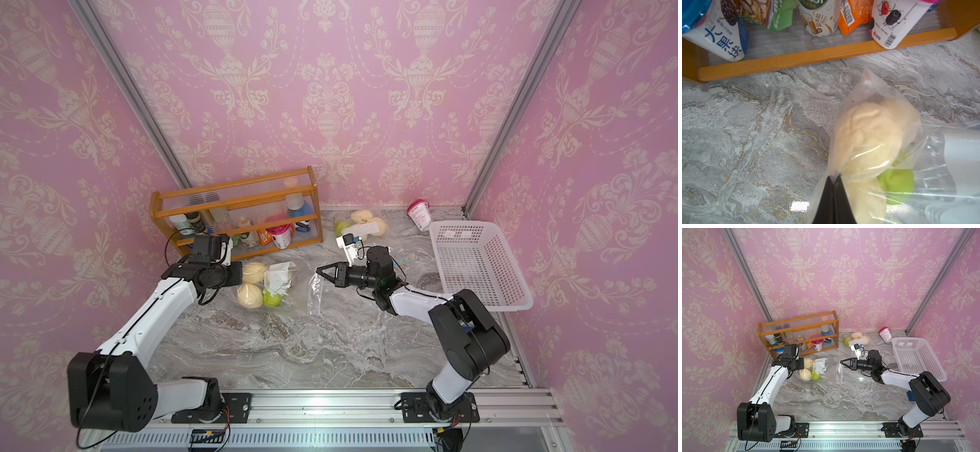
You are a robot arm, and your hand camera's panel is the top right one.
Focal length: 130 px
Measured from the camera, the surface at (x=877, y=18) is 190 mm away.
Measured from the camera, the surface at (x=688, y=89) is 223 mm away.
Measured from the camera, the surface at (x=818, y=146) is 225 mm away.
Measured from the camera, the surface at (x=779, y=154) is 220 mm away.
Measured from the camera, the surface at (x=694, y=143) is 215 mm away.
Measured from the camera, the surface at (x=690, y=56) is 194 mm away.
